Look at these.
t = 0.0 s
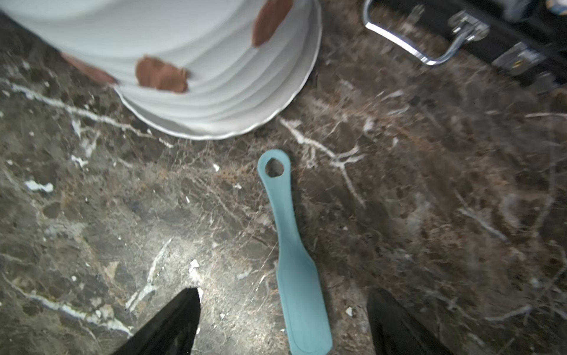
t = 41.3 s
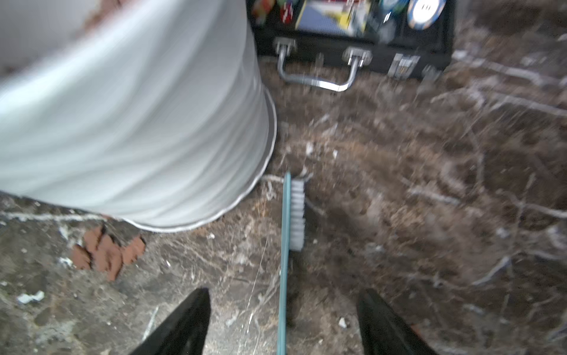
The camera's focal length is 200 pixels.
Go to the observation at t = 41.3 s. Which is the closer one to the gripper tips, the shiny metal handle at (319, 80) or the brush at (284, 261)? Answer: Go with the brush.
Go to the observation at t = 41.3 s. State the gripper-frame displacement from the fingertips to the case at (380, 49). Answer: Travel 11.5 cm right, 11.4 cm up and 21.3 cm forward.
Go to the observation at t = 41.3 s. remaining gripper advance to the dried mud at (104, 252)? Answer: Roughly 9.9 cm.
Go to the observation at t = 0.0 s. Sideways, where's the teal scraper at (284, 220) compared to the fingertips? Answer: Looks like 0.2 cm right.
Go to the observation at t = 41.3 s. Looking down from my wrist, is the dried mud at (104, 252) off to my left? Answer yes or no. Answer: Yes.
